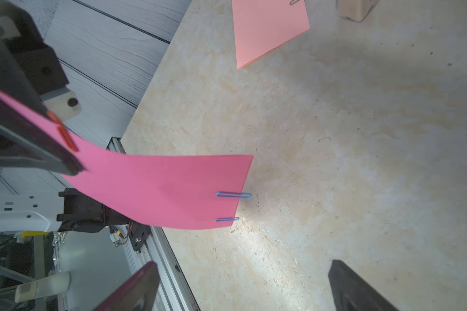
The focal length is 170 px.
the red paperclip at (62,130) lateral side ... Left.
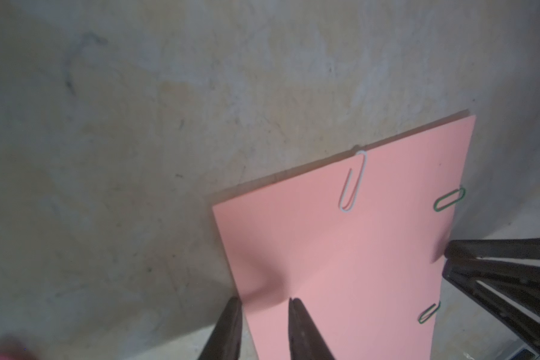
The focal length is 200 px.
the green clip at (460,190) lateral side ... Right.
